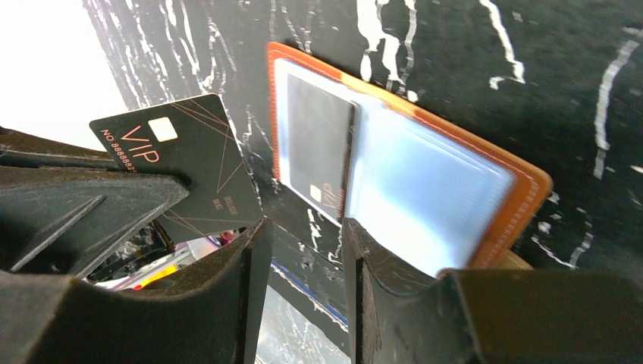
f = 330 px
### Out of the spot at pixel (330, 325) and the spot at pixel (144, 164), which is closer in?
spot at pixel (144, 164)

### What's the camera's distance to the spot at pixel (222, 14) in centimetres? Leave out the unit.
22.3

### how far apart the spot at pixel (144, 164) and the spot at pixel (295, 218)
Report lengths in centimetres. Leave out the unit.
14.8

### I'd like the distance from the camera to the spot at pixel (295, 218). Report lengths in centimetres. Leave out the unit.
28.0

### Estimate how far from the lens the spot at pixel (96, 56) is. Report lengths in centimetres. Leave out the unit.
56.0

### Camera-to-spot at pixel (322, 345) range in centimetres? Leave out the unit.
37.2

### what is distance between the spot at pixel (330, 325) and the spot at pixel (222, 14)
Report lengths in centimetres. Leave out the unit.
28.6

